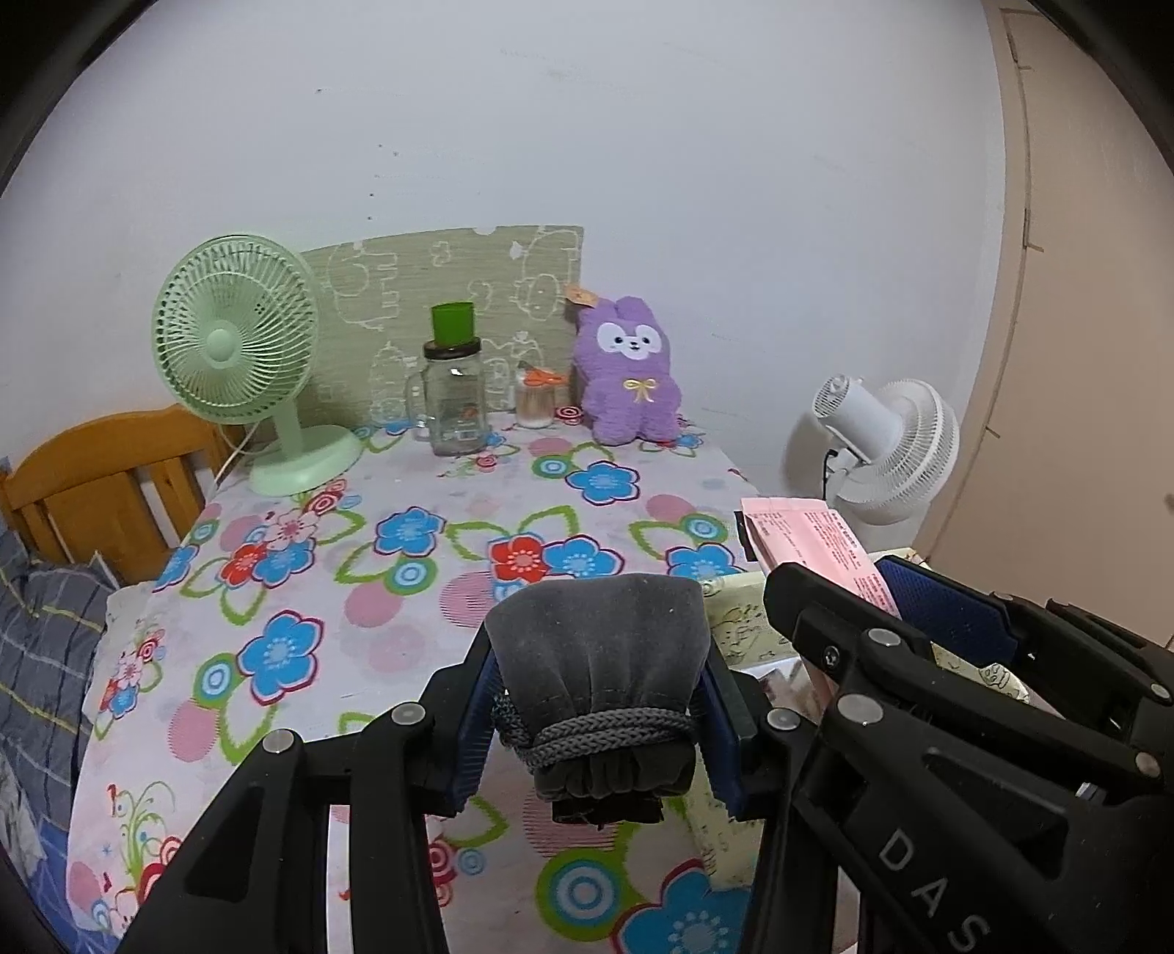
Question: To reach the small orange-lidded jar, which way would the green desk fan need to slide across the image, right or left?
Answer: right

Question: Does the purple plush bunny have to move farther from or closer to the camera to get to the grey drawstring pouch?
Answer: closer

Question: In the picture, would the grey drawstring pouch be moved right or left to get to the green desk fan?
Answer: left

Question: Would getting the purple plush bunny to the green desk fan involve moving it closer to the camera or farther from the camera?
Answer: closer

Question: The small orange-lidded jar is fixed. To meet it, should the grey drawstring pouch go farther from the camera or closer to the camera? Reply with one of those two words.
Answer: farther

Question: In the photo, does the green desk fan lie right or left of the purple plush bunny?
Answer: left

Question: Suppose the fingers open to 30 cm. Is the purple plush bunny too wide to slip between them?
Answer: No.

